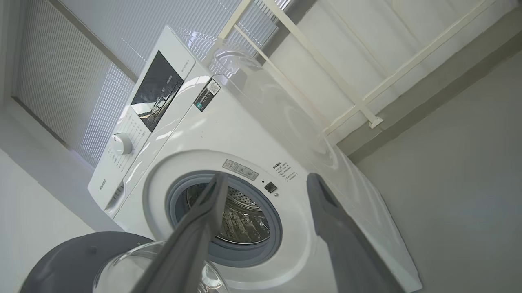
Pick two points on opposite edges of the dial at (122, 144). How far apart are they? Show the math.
Real size: about 5.1 cm
Opposite edges: (120, 132), (124, 154)
Size in pixels = sqrt((124 - 120)^2 + (154 - 132)^2) = 22 px
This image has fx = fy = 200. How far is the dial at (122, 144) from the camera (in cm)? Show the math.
Depth = focal length * real size / size in pixels = 200 * 5.1 / 22 = 46.4 cm
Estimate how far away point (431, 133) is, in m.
0.82
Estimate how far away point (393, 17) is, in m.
0.91
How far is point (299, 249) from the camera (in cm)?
49.2
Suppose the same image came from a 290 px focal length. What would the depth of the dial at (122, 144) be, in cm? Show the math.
Depth = focal length * real size / size in pixels = 290 * 5.1 / 22 = 67.2 cm
